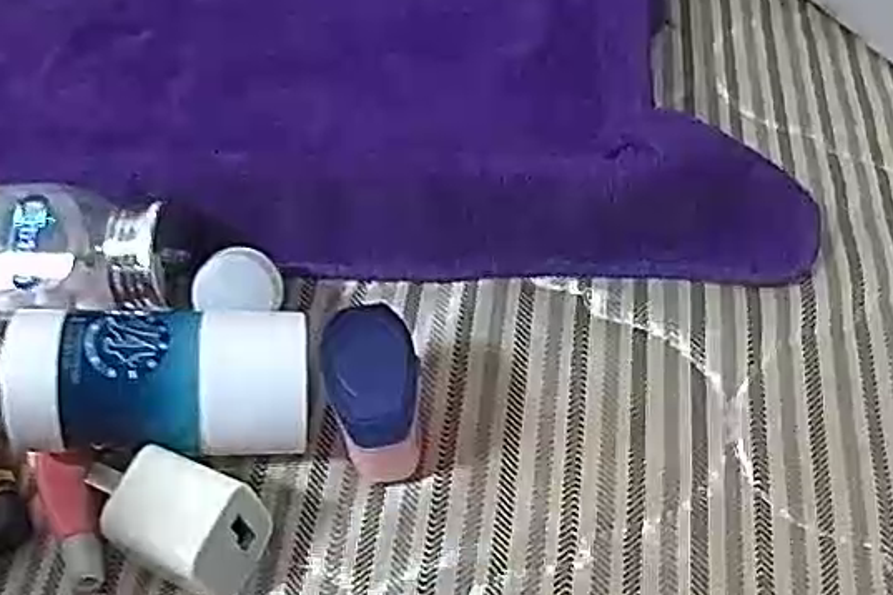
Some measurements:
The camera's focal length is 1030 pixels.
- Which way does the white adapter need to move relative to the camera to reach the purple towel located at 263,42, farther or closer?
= farther
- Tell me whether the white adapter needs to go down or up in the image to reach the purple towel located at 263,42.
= up
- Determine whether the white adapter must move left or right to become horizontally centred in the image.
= right
